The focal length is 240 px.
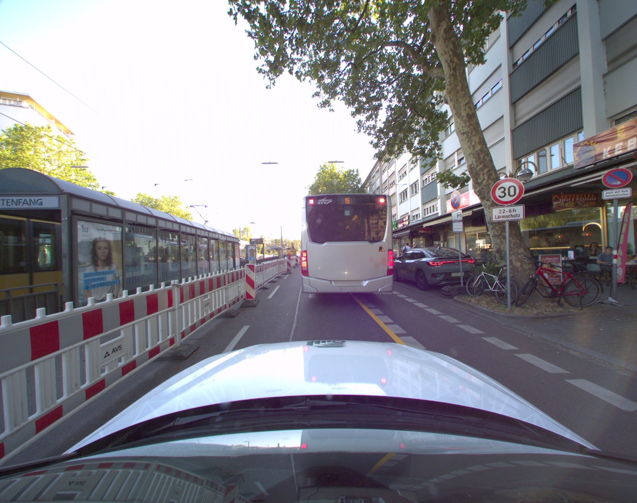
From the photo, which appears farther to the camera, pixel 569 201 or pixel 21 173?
pixel 569 201

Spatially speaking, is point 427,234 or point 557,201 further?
point 427,234

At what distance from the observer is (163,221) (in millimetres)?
7695

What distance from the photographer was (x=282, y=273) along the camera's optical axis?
16658mm

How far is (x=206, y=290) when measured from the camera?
4.71 m

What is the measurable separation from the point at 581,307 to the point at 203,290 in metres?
8.01

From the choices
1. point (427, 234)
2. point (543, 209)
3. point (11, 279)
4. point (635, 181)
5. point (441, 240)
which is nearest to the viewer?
point (11, 279)

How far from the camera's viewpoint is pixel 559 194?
9643mm

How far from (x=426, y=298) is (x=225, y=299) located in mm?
5934

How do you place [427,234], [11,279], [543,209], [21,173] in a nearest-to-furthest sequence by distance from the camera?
[21,173]
[11,279]
[543,209]
[427,234]

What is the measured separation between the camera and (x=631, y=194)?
25.4 feet

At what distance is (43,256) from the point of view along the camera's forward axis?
6.22 m

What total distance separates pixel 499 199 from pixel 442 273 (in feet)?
11.4

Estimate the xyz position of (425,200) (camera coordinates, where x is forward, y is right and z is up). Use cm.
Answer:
(2214, 949, 458)

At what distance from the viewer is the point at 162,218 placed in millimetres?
7612

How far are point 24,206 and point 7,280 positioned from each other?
2.23 metres

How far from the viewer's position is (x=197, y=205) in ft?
60.6

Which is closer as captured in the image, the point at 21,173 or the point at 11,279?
the point at 21,173

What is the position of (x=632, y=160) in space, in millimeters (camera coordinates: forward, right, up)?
(6026, 7826, 2224)

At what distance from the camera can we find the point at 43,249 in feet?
20.5

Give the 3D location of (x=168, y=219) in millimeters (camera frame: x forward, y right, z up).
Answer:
(8154, -5275, 1032)

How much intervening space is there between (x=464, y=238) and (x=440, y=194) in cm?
427

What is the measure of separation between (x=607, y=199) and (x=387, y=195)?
8.47 m
